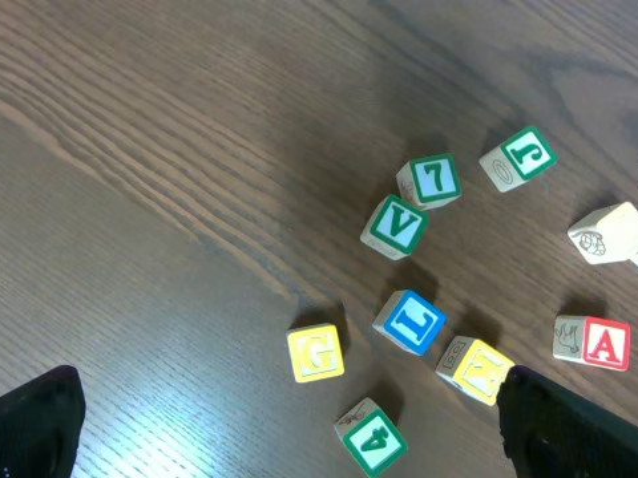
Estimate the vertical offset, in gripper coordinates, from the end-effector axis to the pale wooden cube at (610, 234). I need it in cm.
4.8 cm down
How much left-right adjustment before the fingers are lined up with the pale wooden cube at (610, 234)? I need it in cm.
21.2 cm right
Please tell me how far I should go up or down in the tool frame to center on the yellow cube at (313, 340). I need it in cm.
9.8 cm down
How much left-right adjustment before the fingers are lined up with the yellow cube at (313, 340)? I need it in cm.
1.6 cm right
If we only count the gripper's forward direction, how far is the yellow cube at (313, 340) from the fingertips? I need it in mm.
About 138 mm
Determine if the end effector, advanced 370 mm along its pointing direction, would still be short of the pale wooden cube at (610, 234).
No
